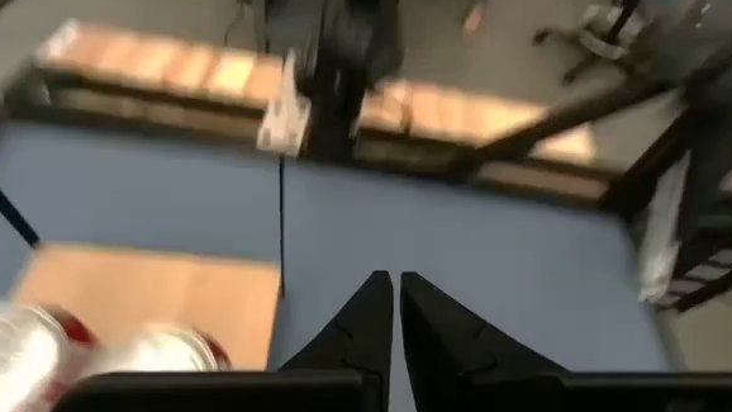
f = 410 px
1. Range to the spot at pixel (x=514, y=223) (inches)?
18.9 in
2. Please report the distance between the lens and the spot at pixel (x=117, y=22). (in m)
2.023 m
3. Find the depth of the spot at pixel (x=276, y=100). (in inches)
20.5 in
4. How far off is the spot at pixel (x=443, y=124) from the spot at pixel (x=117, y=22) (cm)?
213.8 cm
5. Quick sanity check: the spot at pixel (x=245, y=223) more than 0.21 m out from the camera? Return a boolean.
true
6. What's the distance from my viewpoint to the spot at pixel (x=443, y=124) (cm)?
57.1 cm
